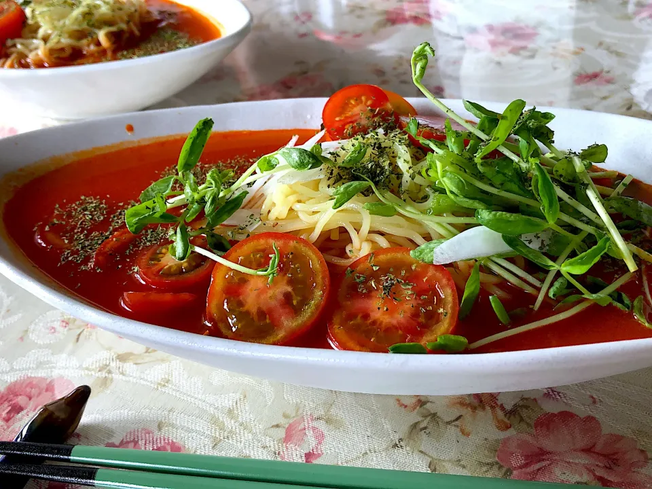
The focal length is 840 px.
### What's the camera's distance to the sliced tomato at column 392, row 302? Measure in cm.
32.3 centimeters

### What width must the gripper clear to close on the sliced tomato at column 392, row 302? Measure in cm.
4.9 centimeters

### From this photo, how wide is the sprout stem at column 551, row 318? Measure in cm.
0.2 centimeters

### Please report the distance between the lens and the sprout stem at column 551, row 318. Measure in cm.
32.4 centimeters

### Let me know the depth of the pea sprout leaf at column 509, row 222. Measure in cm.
30.7 centimeters

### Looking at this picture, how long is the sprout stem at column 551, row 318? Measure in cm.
6.9 centimeters

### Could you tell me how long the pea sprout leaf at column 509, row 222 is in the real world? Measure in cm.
2.6 centimeters

